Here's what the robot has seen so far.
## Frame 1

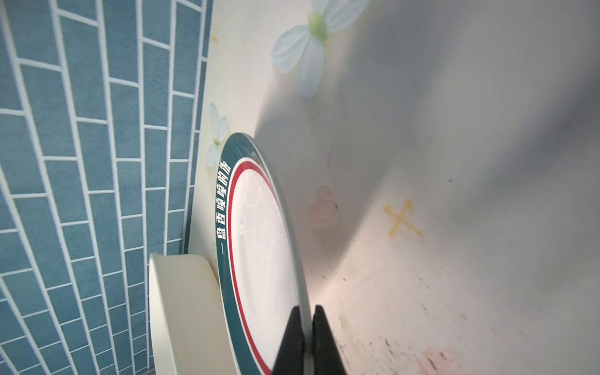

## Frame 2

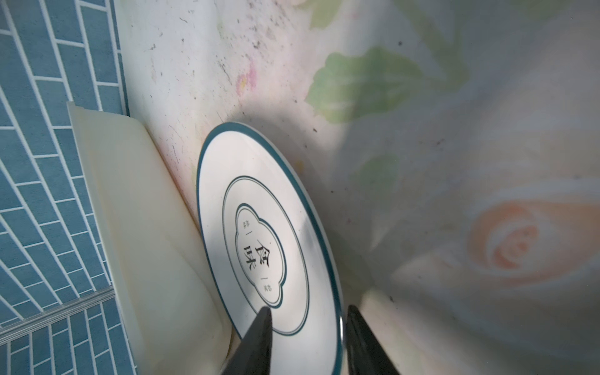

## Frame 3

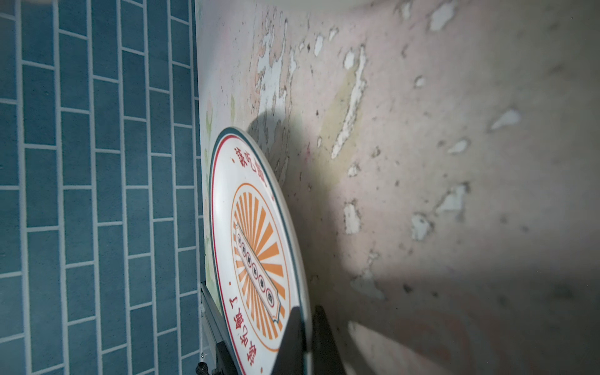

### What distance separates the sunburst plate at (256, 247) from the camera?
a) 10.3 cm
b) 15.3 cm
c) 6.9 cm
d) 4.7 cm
b

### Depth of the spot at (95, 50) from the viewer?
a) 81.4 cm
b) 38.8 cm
b

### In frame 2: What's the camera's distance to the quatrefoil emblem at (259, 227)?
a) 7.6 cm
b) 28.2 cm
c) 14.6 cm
c

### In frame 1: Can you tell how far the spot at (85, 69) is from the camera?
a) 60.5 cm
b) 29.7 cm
b

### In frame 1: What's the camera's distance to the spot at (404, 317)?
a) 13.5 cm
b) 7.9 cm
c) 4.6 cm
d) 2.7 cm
a

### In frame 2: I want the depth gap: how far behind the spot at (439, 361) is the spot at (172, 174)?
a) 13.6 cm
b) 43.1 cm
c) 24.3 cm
c

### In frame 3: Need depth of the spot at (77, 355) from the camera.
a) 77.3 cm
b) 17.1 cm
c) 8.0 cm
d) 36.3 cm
d

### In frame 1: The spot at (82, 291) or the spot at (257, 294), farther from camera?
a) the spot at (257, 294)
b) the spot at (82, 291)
b

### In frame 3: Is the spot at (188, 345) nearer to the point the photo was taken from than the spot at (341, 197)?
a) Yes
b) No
b

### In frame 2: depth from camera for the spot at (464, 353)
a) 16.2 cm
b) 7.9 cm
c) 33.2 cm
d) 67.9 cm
b

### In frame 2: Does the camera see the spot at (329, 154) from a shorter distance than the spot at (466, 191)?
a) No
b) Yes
a

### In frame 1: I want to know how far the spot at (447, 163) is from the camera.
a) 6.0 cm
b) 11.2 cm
b

